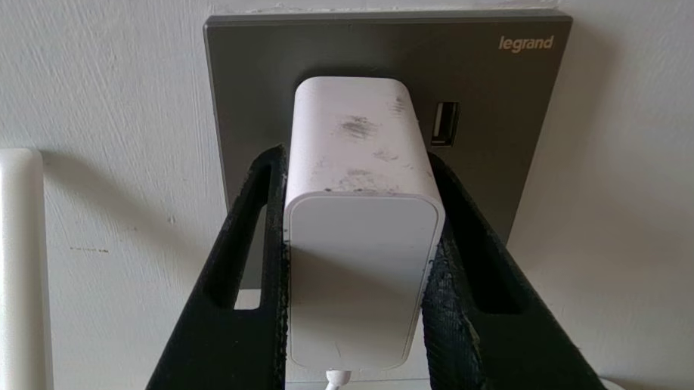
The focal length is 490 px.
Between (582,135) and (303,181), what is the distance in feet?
0.303

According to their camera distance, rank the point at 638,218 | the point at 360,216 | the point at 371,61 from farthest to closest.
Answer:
the point at 638,218 > the point at 371,61 > the point at 360,216

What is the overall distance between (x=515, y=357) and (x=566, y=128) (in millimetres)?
90

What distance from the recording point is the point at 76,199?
0.498ft

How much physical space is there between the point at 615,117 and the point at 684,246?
61 mm

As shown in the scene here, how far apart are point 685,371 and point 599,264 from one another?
80 millimetres

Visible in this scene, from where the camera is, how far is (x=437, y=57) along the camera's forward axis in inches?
4.76

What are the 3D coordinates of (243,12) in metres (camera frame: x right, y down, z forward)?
(-0.026, -0.045, 0.119)

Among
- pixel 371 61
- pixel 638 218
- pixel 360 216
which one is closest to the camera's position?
pixel 360 216

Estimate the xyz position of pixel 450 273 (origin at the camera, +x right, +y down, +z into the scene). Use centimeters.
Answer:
(1.8, 1.4, 8.8)

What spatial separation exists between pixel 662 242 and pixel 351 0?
0.131m

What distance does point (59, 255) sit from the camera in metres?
0.165

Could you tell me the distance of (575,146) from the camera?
14.7 centimetres

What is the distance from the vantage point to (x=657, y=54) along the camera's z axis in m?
0.131

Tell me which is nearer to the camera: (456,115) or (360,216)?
(360,216)

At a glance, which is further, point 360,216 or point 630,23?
point 630,23

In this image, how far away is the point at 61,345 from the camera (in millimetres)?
193

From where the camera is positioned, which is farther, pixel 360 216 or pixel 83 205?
pixel 83 205

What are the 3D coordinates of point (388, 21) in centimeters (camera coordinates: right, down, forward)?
(0.9, -4.1, 11.5)

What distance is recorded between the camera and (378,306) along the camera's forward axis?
10.8 cm

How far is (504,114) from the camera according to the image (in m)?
0.132

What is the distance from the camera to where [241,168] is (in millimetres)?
137

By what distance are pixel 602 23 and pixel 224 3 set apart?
9.4 cm
